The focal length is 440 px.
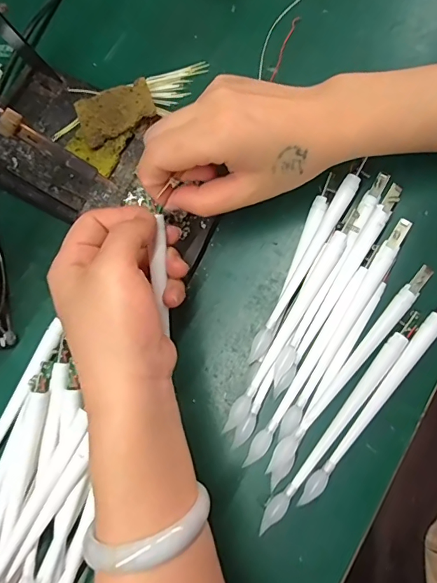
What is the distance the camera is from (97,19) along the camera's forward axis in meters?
0.367

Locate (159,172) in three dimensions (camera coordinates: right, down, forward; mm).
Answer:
(-31, -68, 246)

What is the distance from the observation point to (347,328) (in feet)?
0.955

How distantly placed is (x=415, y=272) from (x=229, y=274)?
0.421ft

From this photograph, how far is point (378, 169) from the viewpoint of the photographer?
0.296 meters

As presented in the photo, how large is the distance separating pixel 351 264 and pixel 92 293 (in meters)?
0.164

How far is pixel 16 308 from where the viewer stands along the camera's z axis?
345mm

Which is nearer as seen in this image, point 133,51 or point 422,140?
point 422,140

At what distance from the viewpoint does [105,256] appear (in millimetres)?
233

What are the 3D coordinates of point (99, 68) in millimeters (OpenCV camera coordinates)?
(-97, -187, 359)

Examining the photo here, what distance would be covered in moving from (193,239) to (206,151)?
3.61 inches

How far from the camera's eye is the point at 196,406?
0.309 m

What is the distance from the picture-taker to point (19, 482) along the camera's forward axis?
303 mm

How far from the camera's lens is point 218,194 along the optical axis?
260mm

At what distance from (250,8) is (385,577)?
1.685 feet

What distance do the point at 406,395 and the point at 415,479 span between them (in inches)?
5.85

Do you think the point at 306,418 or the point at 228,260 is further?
the point at 228,260

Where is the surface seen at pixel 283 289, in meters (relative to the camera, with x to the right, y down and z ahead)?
(0.046, -0.003, 0.302)

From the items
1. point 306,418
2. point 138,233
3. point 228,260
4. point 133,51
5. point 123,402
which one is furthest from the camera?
point 133,51

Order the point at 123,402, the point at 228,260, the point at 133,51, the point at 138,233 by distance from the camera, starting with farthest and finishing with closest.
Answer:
1. the point at 133,51
2. the point at 228,260
3. the point at 138,233
4. the point at 123,402

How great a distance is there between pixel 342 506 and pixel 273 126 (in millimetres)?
233

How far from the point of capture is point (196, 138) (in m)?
0.228
